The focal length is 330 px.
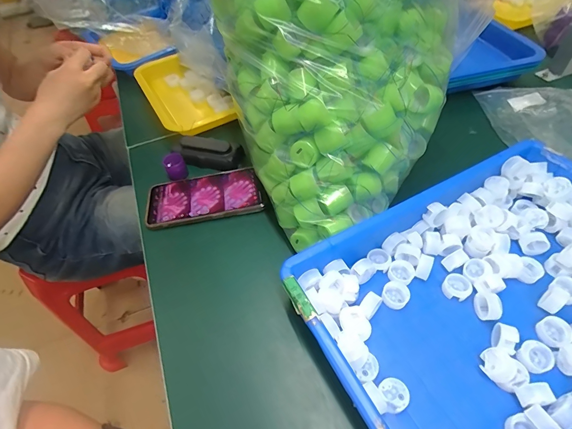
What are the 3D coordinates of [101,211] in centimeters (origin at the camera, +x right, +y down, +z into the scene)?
(-35.8, -0.5, 63.7)

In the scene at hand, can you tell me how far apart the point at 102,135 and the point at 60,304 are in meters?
0.416

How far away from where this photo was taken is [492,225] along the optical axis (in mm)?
377

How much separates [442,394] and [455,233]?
0.556ft

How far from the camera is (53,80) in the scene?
0.475m

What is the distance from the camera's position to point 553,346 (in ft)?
1.025

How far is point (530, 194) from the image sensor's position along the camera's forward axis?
403mm

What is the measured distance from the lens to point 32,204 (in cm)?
59.6

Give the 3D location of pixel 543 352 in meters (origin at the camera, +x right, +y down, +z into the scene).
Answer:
(0.241, 0.129, 0.307)

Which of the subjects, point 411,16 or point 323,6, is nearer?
point 323,6

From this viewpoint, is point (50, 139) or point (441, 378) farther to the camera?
point (50, 139)

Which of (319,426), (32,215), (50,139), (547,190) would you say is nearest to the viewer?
(319,426)

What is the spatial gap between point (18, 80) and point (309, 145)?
25.69 inches

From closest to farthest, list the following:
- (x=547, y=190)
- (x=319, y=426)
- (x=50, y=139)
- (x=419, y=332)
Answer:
(x=319, y=426)
(x=419, y=332)
(x=547, y=190)
(x=50, y=139)

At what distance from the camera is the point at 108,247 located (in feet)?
2.103

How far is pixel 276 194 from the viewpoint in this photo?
1.235 feet

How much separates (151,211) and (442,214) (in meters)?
0.366

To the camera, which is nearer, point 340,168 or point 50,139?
point 340,168

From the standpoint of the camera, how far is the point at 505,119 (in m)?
0.518

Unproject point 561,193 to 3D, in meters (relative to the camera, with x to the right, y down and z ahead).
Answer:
(0.313, -0.024, 0.372)

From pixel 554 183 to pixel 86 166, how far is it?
2.581 feet

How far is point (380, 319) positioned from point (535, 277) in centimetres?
17.7

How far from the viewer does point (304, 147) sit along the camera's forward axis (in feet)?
1.109
